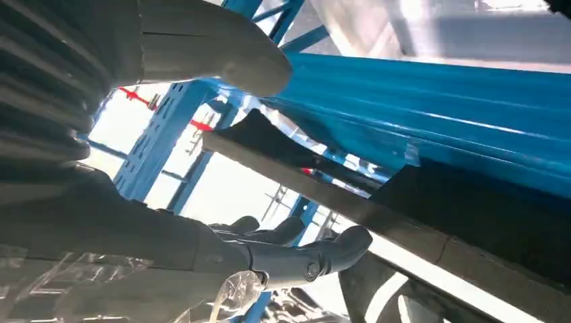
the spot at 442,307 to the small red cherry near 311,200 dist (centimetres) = Not found.
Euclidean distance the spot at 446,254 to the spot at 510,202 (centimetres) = 7.9
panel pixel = 472,208
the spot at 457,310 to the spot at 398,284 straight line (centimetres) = 27.1
